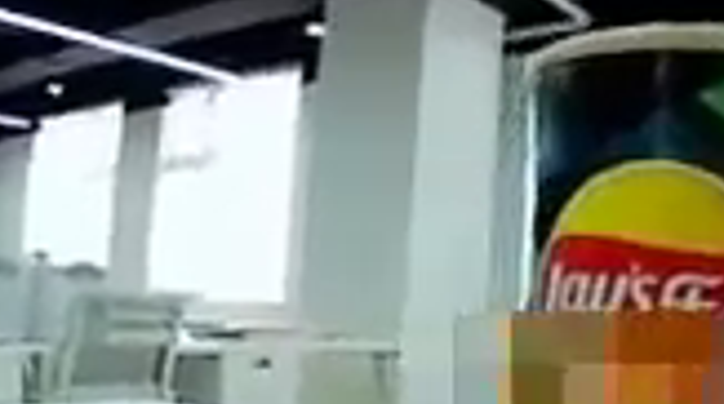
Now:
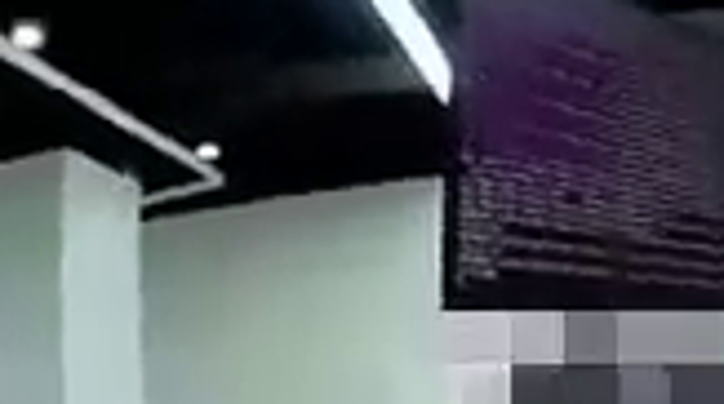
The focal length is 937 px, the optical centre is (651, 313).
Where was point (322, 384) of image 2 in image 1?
hidden
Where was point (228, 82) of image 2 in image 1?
out of view
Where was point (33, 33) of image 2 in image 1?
out of view
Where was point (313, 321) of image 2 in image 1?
hidden
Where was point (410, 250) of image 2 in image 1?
out of view
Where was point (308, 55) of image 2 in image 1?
out of view
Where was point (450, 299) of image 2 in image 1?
out of view
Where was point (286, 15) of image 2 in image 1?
out of view
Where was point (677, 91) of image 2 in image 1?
out of view
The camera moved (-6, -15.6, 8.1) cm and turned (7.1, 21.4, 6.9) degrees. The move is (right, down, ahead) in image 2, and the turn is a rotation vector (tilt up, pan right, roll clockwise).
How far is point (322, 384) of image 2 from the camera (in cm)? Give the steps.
Match in image 1: hidden, so can't triangulate
Estimated depth ≈ 478.9 cm
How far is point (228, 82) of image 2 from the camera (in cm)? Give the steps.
Match in image 1: out of view, so can't triangulate
Estimated depth ≈ 397.2 cm
